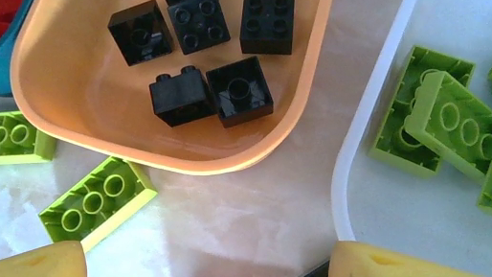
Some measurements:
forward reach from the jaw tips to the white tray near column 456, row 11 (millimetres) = 161
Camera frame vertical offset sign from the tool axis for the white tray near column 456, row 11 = up
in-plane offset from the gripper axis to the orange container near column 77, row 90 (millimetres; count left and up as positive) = 86, -21
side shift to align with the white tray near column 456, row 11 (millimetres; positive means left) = -151
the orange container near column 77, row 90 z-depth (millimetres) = 252
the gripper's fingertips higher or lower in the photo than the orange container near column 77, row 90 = lower
